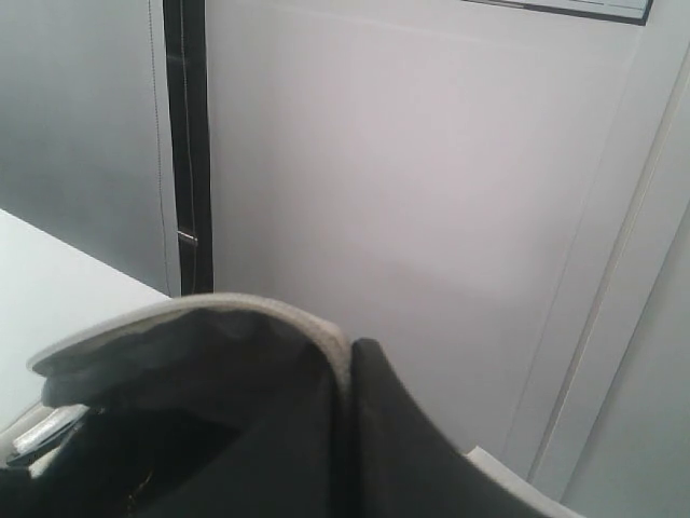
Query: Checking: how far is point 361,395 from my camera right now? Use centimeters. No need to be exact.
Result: It's 9 cm away.
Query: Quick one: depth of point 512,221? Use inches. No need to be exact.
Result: Close to 23 in.
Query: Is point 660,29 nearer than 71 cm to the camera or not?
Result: Yes.
